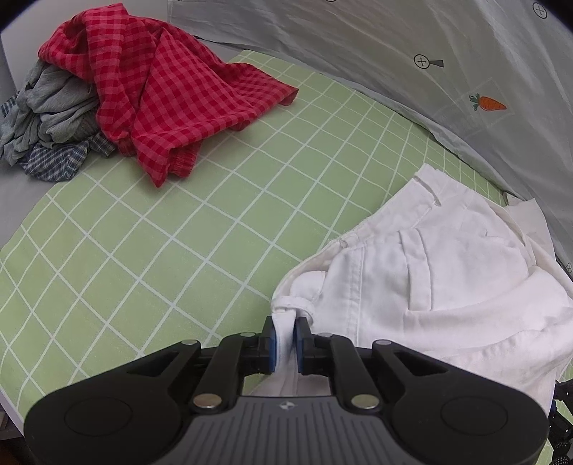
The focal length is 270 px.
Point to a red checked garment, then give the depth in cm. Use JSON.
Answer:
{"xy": [168, 89], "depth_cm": 21.6}

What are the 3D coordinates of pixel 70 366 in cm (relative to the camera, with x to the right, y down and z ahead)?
(-17.6, 8.5, 15.3)

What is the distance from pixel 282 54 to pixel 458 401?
544 millimetres

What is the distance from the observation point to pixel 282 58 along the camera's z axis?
1.272 feet

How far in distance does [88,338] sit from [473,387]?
242 mm

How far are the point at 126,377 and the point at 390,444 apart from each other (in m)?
0.07

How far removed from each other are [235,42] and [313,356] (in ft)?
1.89

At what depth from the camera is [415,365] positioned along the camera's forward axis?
0.08m

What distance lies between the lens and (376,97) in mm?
384

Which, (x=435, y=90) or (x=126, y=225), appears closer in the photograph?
(x=126, y=225)

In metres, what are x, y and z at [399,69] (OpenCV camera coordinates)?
(0.191, -0.327, 0.338)

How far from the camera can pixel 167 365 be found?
8.2 cm

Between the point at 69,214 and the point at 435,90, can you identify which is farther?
the point at 435,90

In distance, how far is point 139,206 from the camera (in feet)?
0.73

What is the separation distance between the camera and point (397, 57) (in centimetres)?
32.0

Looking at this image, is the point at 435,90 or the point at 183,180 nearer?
the point at 183,180

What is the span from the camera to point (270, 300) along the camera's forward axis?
21.5cm

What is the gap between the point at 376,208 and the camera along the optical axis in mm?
282

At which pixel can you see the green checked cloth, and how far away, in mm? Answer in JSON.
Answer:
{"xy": [150, 250], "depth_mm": 210}
